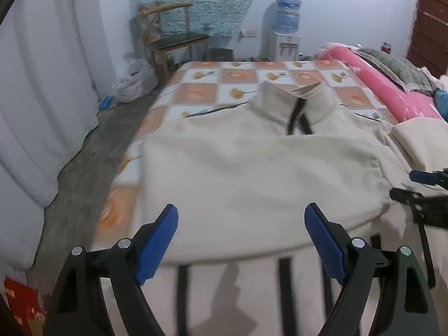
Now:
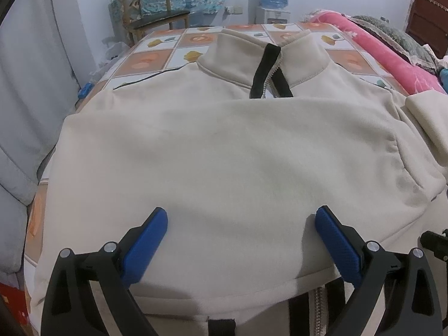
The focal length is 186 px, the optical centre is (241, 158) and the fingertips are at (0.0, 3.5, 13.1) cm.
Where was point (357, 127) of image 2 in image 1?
[352, 152]
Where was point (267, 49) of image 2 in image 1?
[298, 101]
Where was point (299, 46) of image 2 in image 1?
[317, 97]
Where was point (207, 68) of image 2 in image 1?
[257, 110]
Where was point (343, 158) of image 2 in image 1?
[343, 171]
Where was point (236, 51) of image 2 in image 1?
[277, 100]
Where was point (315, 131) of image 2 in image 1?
[327, 155]
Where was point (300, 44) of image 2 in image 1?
[318, 95]
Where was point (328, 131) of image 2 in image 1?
[334, 155]
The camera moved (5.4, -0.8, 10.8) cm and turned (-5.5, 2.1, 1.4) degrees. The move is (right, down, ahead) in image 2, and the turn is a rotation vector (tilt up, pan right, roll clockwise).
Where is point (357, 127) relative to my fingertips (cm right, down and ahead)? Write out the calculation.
In image 1: (352, 152)
Lens distortion: too large to triangulate
Depth ≈ 14.7 cm
Right of the camera ≈ 10.7 cm
Down from the camera ≈ -2.9 cm
Offset = (right, down, depth) − fingertips = (10.7, -2.9, 14.7) − (0.0, 3.5, 13.1) = (10.7, -6.4, 1.6) cm
Between the fingers? no
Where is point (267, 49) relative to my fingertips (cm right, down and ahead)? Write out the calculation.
In image 1: (298, 101)
Lens distortion: too large to triangulate
Depth ≈ 17.5 cm
Right of the camera ≈ 2.8 cm
Down from the camera ≈ -11.7 cm
Offset = (right, down, depth) − fingertips = (2.8, -11.7, 17.5) − (0.0, 3.5, 13.1) = (2.8, -15.2, 4.4) cm
Between the fingers? no
